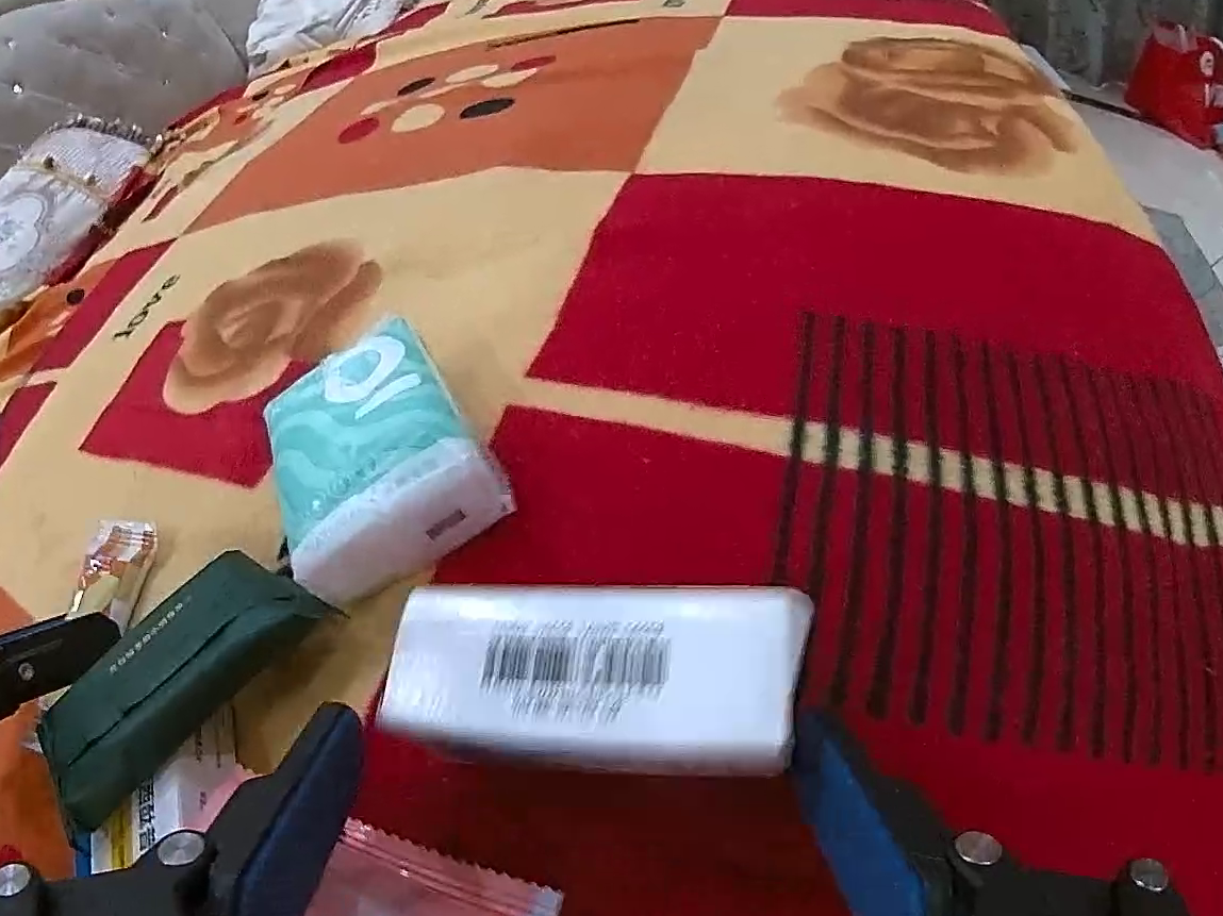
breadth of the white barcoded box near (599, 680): 1.2 inches.
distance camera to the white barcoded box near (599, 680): 4.2 inches.
